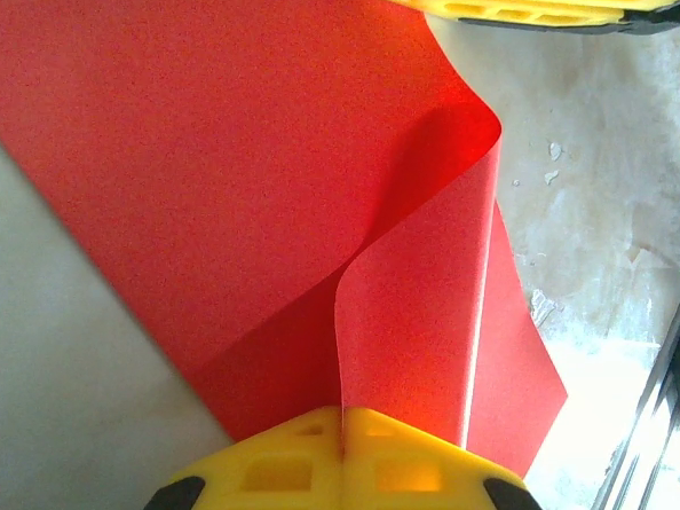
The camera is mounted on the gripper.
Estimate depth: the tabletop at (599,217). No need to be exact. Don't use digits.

Nineteen centimetres

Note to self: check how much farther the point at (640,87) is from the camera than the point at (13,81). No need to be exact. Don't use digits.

Sixteen centimetres

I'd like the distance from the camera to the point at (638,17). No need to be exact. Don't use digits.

Ten centimetres

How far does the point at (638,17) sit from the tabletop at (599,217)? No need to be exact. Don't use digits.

Eleven centimetres

